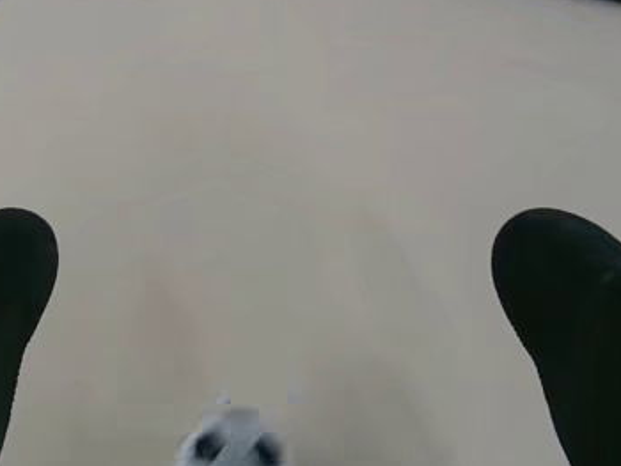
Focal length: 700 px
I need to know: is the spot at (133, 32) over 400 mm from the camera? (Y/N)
N
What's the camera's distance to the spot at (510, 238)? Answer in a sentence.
The spot at (510, 238) has a depth from the camera of 107 mm.
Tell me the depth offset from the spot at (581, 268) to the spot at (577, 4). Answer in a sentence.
How much farther the spot at (577, 4) is than the spot at (581, 268) from the camera: 296 mm.
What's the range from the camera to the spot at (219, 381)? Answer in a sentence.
The picture puts the spot at (219, 381) at a depth of 160 mm.
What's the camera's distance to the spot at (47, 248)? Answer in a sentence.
From where the picture was taken, the spot at (47, 248) is about 101 mm away.
